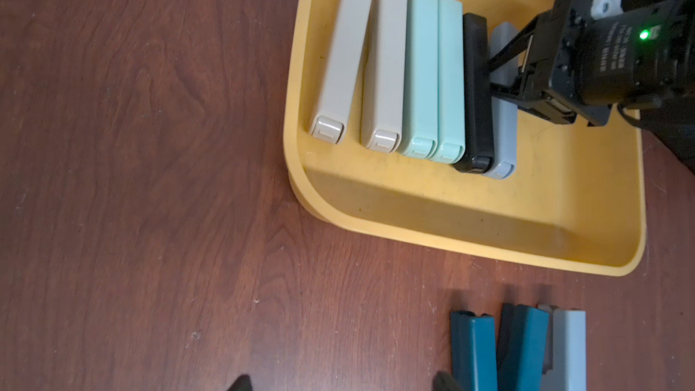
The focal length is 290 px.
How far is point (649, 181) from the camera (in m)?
0.408
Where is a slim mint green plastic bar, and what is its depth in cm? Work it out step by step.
Pixel: (448, 154)
Endpoints: (446, 163), (455, 0)
Span in the image = sqrt((455 - 446)^2 + (163 - 0)^2) = 163 px
Actual span: about 14.5 cm
Distance = focal length * actual span / span in the image = 290 * 14.5 / 163 = 25.8 cm
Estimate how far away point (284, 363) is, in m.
0.219
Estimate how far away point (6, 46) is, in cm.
18.3
